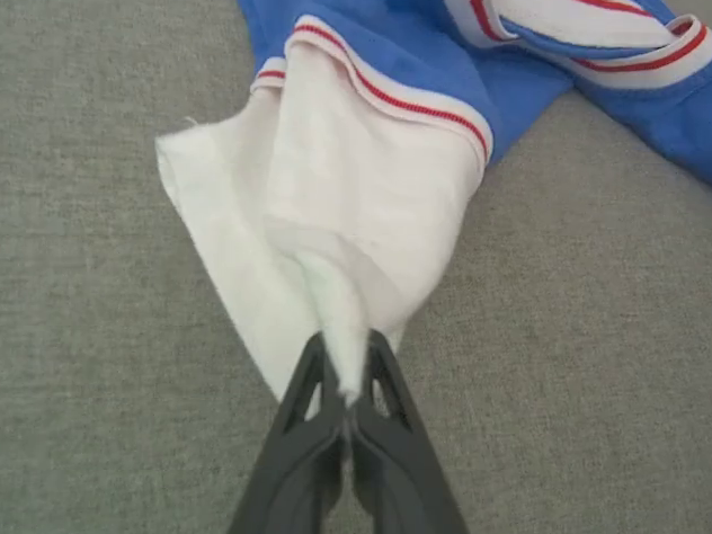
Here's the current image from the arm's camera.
1. farther from camera: pixel (328, 15) than pixel (586, 9)?
a) No b) Yes
a)
2. I'd like the distance from the camera to pixel (706, 99).
a) 0.883 meters b) 0.483 meters c) 0.264 meters d) 0.144 meters
c)
3. What is the true 3D distance from pixel (128, 282) to pixel (328, 15)?
a) 0.054 meters b) 0.103 meters
b)
4. Can you tell how far pixel (568, 33) is from the camera?
a) 0.373 meters b) 0.152 meters c) 0.238 meters d) 0.584 meters
c)
5. If I drew a straight line from pixel (92, 154) to pixel (615, 489), how long would it be?
a) 0.211 meters b) 0.115 meters
a)
6. Find the real distance, not the image one, between pixel (586, 9) and pixel (568, 33).
0.014 meters.
